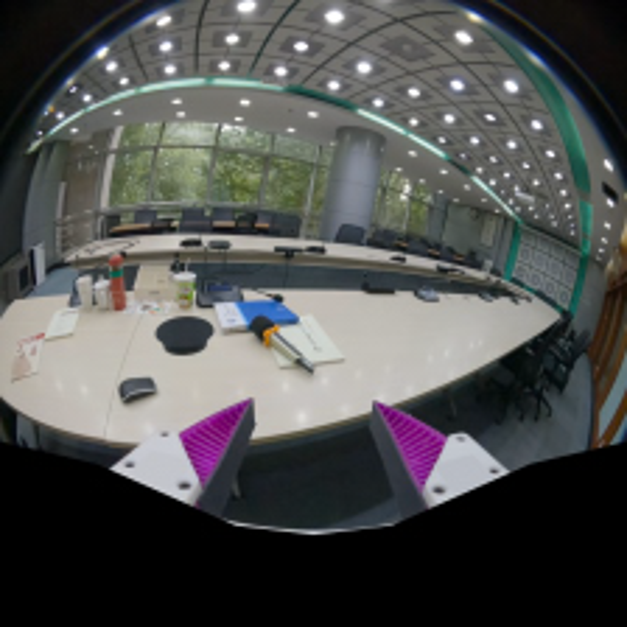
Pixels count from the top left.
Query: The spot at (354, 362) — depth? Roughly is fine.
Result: Around 771 millimeters
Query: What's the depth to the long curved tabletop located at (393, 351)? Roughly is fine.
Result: Around 875 millimeters
